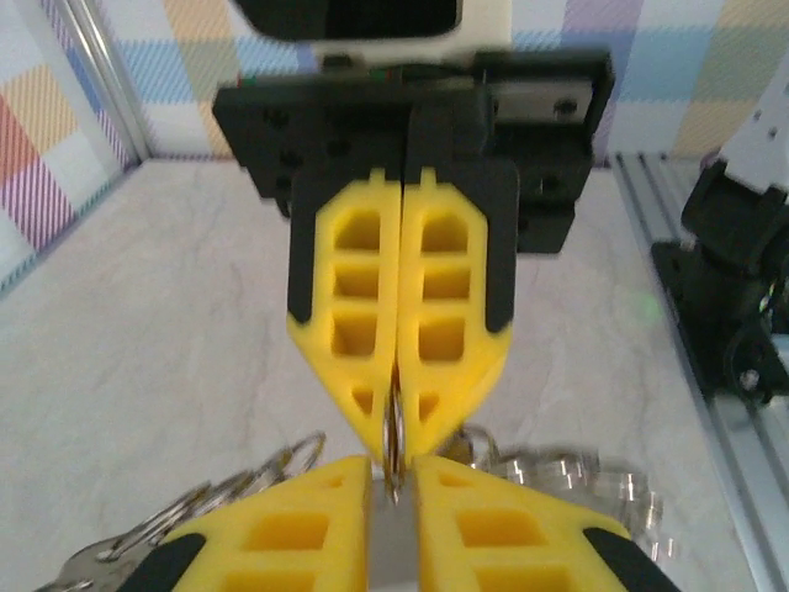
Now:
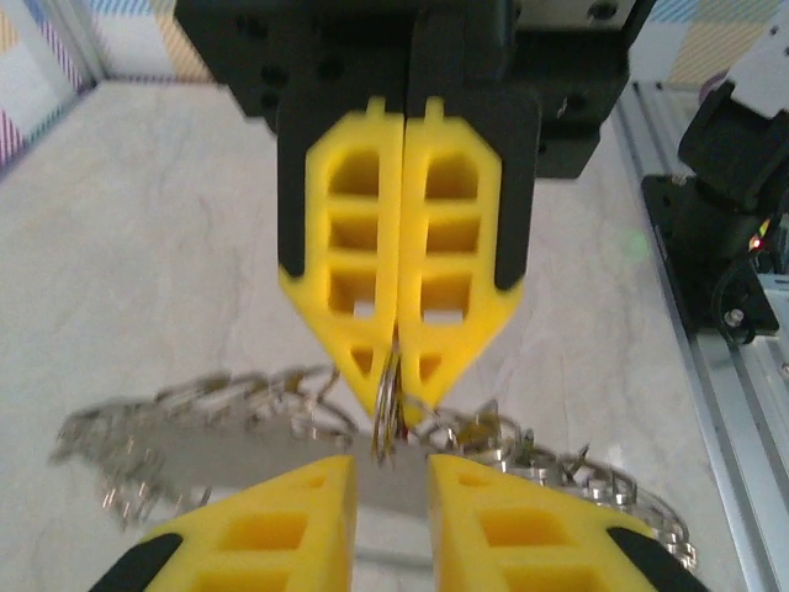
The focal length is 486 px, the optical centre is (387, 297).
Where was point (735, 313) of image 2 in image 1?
[750, 374]
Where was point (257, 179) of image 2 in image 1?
[285, 248]
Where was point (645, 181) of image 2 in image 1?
[654, 248]
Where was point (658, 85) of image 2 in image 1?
[663, 156]
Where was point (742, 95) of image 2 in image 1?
[734, 172]
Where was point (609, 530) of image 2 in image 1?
on the gripper
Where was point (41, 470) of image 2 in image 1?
[75, 526]
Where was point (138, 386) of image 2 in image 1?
[170, 445]
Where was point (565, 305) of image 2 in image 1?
[580, 366]
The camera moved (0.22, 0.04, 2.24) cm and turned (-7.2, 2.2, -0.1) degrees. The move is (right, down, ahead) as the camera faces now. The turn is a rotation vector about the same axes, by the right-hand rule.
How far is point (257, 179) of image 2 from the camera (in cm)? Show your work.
Same point in image 1: (285, 248)
Lens distortion: small
With the camera's turn undone = (285, 248) rotated by (7.2, -2.2, 0.1) degrees = (263, 184)
Shift in x = 263 - 257 = 6 px, too small to triangulate
Depth by eye ≈ 54.0 cm
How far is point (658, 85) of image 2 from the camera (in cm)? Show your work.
Same point in image 1: (663, 156)
Lens distortion: small
With the camera's turn undone = (663, 156) rotated by (7.2, -2.2, 0.1) degrees = (651, 91)
Shift in x = 651 - 658 = -7 px, too small to triangulate
Depth by eye ≈ 63.7 cm
